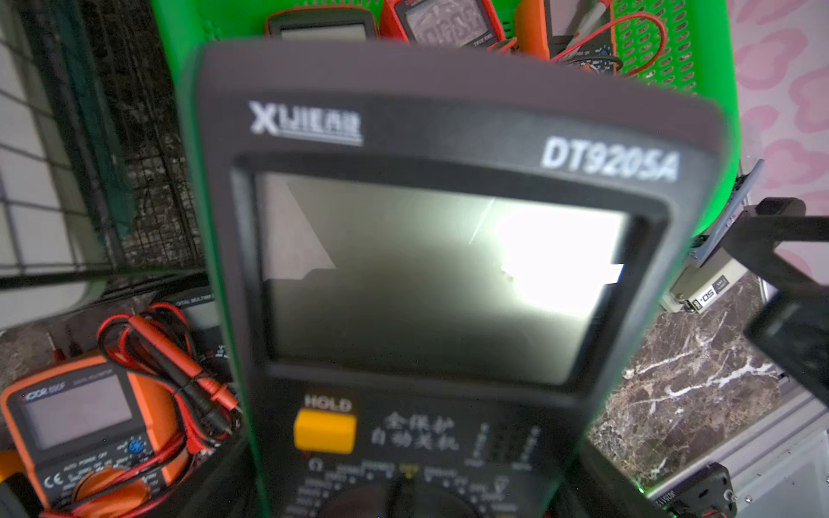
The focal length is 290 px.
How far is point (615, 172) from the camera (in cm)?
4.3
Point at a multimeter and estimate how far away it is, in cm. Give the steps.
Pixel: (90, 418)
Opposite edges: (66, 362), (117, 476)
Size in pixels = √((117 - 66)² + (476 - 362)²) = 125 px
Physical size ≈ 8.0 cm
Distance from the camera = focal length × physical size / size in pixels = 290 × 8.0 / 125 = 18.6 cm
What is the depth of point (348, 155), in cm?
4.4
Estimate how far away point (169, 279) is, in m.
0.230
